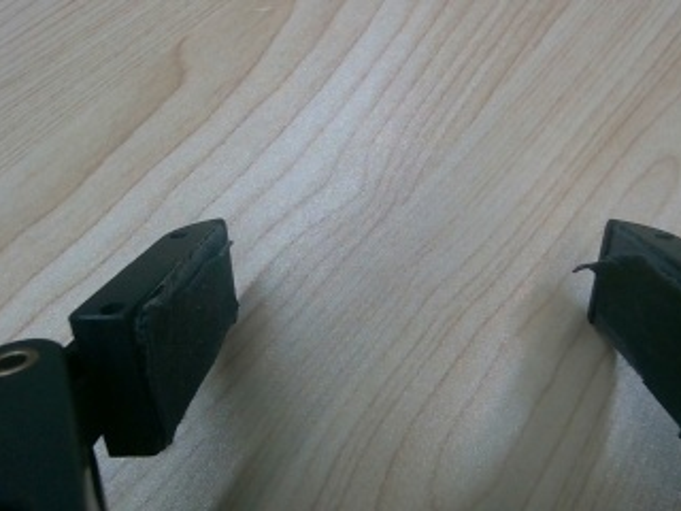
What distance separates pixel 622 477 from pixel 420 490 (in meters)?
0.042

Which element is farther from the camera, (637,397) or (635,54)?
(635,54)

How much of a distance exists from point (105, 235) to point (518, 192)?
0.106m

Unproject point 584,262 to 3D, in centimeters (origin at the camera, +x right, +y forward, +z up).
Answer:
(6.0, 10.9, -0.2)

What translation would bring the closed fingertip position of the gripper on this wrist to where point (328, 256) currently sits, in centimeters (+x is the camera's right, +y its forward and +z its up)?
(-2.2, 0.3, 0.2)

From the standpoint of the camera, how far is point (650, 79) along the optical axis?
0.130 metres

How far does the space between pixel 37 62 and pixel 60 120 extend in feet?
0.083

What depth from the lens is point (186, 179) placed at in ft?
0.409

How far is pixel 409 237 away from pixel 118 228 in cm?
7.3

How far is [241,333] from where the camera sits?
105mm

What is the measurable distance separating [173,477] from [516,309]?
8.4 cm

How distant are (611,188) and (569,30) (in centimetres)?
6.0

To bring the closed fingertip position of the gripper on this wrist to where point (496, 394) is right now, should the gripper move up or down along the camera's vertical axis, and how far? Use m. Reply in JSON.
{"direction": "down", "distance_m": 0.029}

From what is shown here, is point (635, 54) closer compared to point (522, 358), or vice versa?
point (522, 358)

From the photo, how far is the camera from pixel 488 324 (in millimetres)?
105

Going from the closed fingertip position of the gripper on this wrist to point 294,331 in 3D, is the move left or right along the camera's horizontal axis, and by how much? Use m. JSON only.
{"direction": "left", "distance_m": 0.030}

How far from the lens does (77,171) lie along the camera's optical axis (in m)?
0.126

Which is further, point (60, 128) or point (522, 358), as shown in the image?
point (60, 128)

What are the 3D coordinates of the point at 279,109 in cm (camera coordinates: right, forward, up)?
(-1.7, 13.3, 4.1)

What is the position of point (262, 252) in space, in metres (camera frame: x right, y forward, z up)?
(-0.019, 0.115, 0.001)

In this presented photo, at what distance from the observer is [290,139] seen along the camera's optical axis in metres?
0.129

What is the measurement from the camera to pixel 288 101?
13.4cm

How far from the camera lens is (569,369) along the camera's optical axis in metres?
0.100

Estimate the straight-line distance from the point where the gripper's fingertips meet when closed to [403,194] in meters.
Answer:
0.021

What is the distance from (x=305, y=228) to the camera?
0.118m
